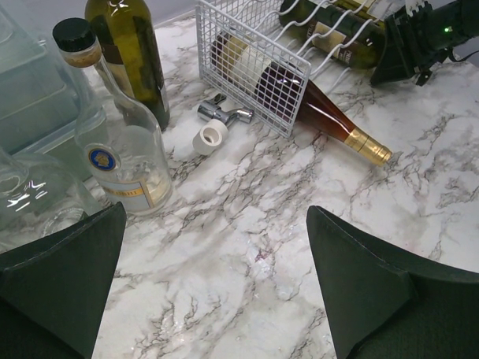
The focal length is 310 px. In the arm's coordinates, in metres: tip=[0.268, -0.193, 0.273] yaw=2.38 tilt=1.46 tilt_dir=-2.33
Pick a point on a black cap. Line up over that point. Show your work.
Black cap: pixel (73, 34)
Spot straight below the gripper: (219, 309)
Error right in the image: about -0.107 m
Error up in the image: about 0.141 m
Image right, in the arm's axes = (cos(yaw), sin(yaw)) = (cos(2.38), sin(2.38)) = (-0.724, 0.690)
Image up, in the arm's axes = (-sin(yaw), cos(yaw)) = (-0.690, -0.724)
Move = error right * image right + error up * image up = -0.107 * (-0.724, 0.690) + 0.141 * (-0.690, -0.724) = (-0.020, -0.176) m
Target = tip + move = (0.268, -0.193) + (-0.020, -0.176) = (0.248, -0.369) m
Length of the move = sqrt((-0.020)^2 + (-0.176)^2) = 0.177 m
Lined up before the move (within 0.02 m)? 0.177 >= 0.02, so no
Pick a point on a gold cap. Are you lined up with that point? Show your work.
Gold cap: pixel (358, 140)
Spot straight below the gripper: (219, 309)
Error right in the image: about 0.197 m
Error up in the image: about 0.218 m
Image right, in the arm's axes = (cos(yaw), sin(yaw)) = (cos(2.38), sin(2.38)) = (-0.724, 0.690)
Image up, in the arm's axes = (-sin(yaw), cos(yaw)) = (-0.690, -0.724)
Move = error right * image right + error up * image up = 0.197 * (-0.724, 0.690) + 0.218 * (-0.690, -0.724) = (-0.293, -0.022) m
Target = tip + move = (0.268, -0.193) + (-0.293, -0.022) = (-0.025, -0.215) m
Length of the move = sqrt((-0.293)^2 + (-0.022)^2) = 0.294 m
Lined up (within 0.02 m)? 0.294 >= 0.02, so no
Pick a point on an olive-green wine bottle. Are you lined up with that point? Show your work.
Olive-green wine bottle: pixel (117, 12)
Spot straight below the gripper: (219, 309)
Error right in the image: about -0.114 m
Error up in the image: about 0.262 m
Image right, in the arm's axes = (cos(yaw), sin(yaw)) = (cos(2.38), sin(2.38)) = (-0.724, 0.690)
Image up, in the arm's axes = (-sin(yaw), cos(yaw)) = (-0.690, -0.724)
Move = error right * image right + error up * image up = -0.114 * (-0.724, 0.690) + 0.262 * (-0.690, -0.724) = (-0.098, -0.268) m
Target = tip + move = (0.268, -0.193) + (-0.098, -0.268) = (0.170, -0.461) m
Length of the move = sqrt((-0.098)^2 + (-0.268)^2) = 0.285 m
Lined up (within 0.02 m)? 0.285 >= 0.02, so no
